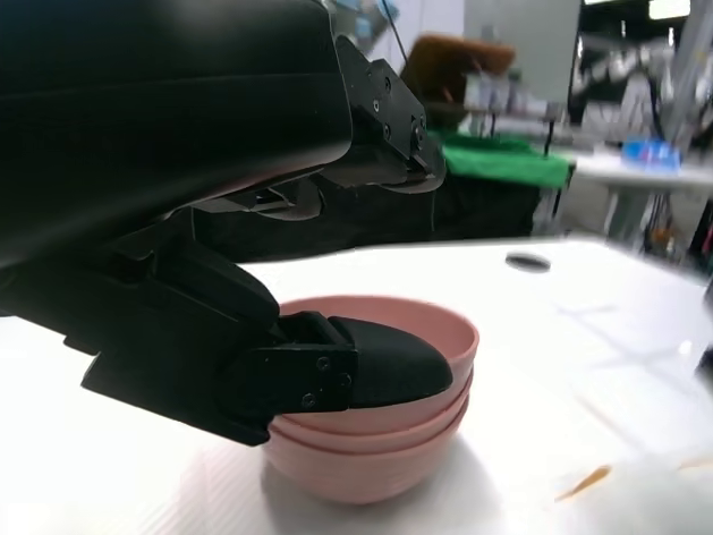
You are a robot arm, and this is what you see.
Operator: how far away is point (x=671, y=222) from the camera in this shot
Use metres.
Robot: about 2.688 metres
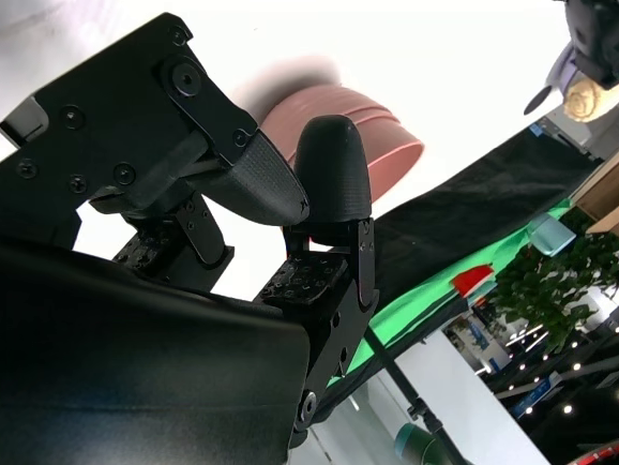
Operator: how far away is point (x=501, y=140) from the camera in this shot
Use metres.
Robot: about 0.728 metres
